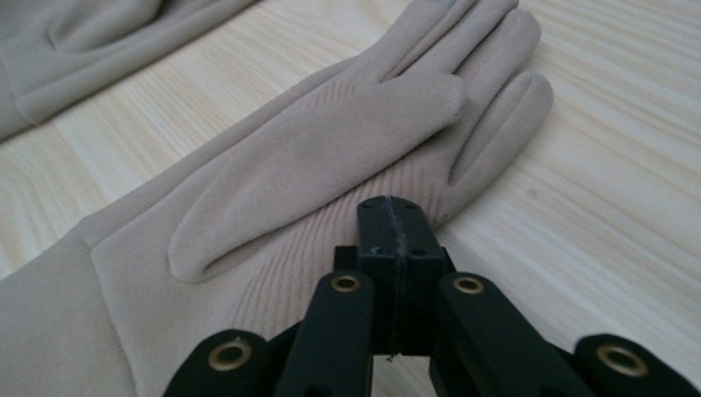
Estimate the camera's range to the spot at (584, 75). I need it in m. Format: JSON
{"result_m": 0.143}
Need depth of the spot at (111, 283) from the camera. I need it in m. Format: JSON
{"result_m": 0.109}
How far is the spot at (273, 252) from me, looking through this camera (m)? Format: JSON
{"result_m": 0.102}
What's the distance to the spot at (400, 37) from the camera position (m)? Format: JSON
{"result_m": 0.133}
